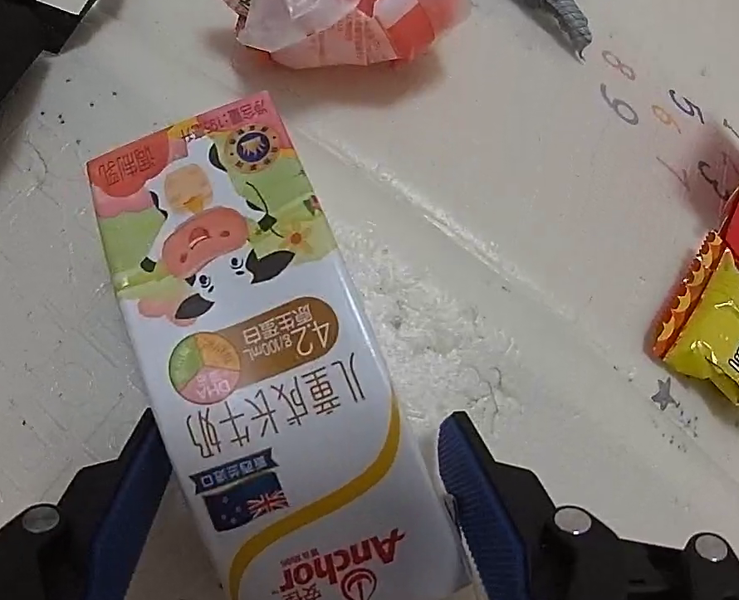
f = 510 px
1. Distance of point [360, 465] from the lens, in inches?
It's 3.7 in away.
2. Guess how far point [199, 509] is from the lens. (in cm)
Maybe 9.0 cm.
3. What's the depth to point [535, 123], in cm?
That's 19.5 cm.
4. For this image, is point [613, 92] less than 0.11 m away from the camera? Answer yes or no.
No
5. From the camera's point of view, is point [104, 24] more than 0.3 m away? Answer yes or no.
No
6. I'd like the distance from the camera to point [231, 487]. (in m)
I'd say 0.091 m.
